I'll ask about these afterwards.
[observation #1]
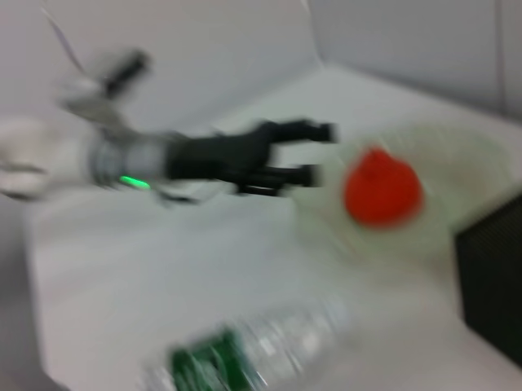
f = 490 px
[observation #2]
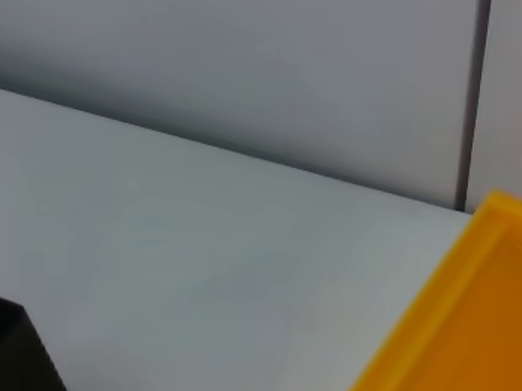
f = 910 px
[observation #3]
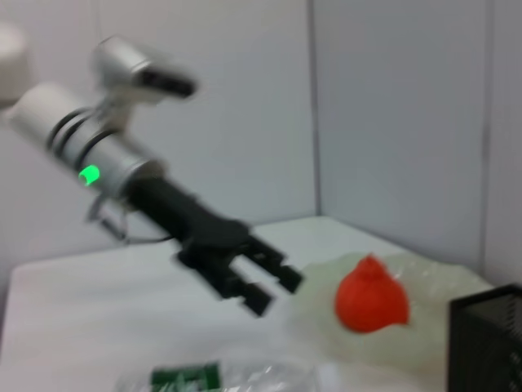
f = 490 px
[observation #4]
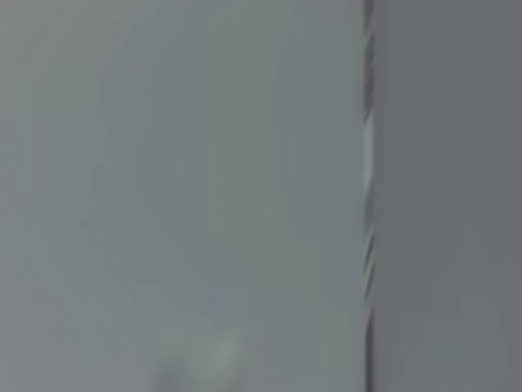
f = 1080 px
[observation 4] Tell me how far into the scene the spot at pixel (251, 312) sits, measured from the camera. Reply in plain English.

Looks like 0.98 metres.

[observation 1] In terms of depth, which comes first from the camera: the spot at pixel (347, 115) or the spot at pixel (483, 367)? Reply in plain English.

The spot at pixel (483, 367) is nearer the lens.

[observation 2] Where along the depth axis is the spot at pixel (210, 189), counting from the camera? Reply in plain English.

Approximately 0.50 metres.

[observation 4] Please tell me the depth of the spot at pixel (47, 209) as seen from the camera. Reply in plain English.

Estimated at 0.90 metres.

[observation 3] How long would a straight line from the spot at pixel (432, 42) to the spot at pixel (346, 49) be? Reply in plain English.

They're about 0.21 metres apart.

